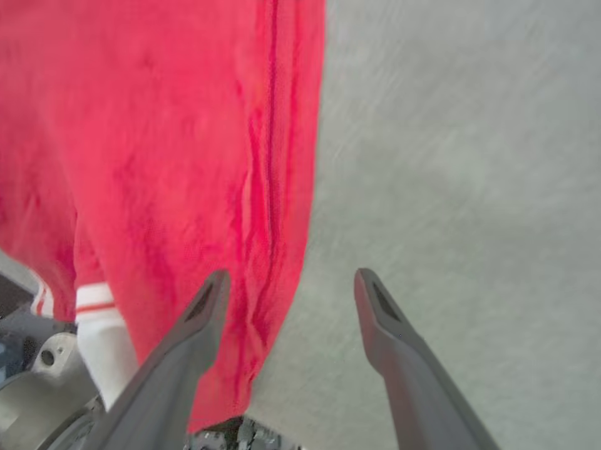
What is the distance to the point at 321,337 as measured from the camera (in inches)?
7.78

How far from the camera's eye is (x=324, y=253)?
187 millimetres

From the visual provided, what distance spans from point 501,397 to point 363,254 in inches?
4.85

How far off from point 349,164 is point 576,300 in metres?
0.148

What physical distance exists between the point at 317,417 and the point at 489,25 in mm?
252

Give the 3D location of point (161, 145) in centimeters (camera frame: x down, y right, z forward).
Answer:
(-4.7, -8.3, 17.8)

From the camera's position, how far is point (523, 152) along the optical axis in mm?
166

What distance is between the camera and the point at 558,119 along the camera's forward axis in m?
0.162

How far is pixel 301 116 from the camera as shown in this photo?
6.82 inches

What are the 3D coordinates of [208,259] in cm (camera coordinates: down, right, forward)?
(2.0, -5.5, 18.2)

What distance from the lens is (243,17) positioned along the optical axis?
162 millimetres

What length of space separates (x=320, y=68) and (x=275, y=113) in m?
0.034

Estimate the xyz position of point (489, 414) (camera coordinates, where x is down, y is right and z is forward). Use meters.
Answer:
(0.118, 0.117, 0.193)

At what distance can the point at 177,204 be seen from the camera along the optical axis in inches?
7.13

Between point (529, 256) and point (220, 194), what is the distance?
177mm

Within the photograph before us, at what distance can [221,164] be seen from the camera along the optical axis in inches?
7.02

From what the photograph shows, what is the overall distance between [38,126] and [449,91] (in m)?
0.244

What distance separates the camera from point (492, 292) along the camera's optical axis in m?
0.180
